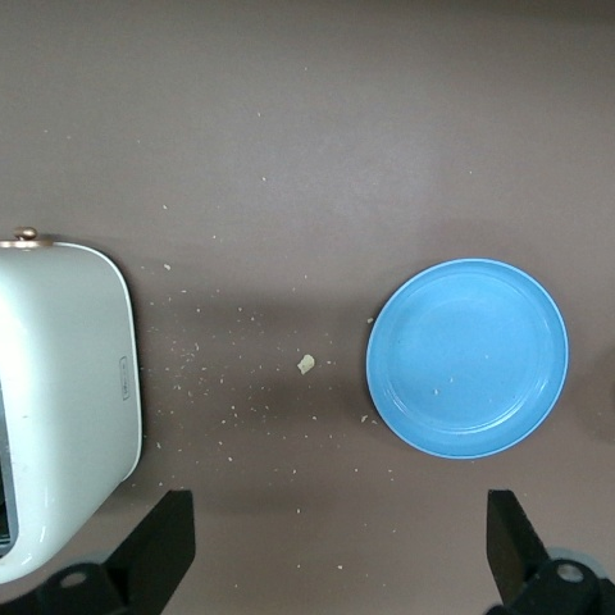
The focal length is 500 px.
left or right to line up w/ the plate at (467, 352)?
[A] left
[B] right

B

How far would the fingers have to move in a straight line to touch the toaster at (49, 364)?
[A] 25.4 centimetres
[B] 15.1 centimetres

A

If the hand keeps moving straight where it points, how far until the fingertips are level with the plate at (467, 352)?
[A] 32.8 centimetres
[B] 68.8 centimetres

A

